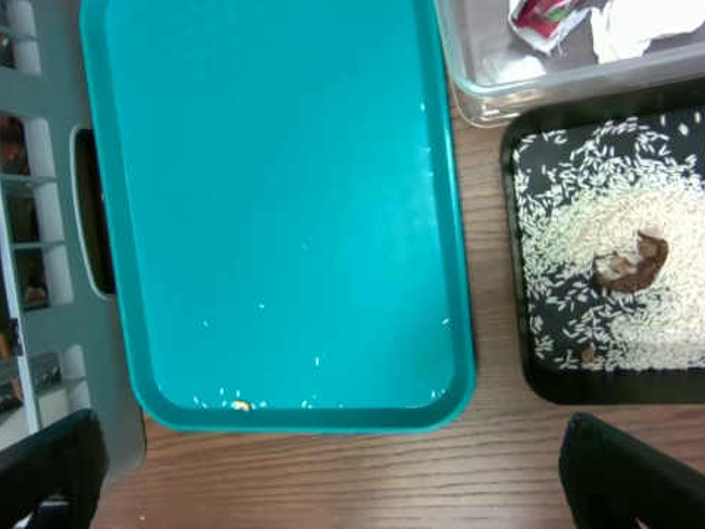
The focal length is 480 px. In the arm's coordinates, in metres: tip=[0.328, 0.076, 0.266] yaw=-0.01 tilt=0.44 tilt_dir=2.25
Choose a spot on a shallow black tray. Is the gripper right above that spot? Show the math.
Shallow black tray: pixel (520, 294)
Going straight down, the gripper lands at: (437, 277)
Gap right in the image ≈ 0.057 m
Gap up in the image ≈ -0.009 m
Image right, in the arm's axes = (cos(yaw), sin(yaw)) = (cos(-0.01), sin(-0.01)) = (1.000, -0.010)
Image up, in the arm's axes = (-sin(yaw), cos(yaw)) = (0.010, 1.000)
Move = gap right * image right + gap up * image up = 0.057 * (1.000, -0.010) + (-0.009) * (0.010, 1.000) = (0.057, -0.010) m
Goal = tip + move = (0.328, 0.076) + (0.057, -0.010) = (0.385, 0.066) m
Length of the move = sqrt(0.057^2 + (-0.010)^2) = 0.058 m
Lined up (within 0.02 m)? 0.058 >= 0.02, so no
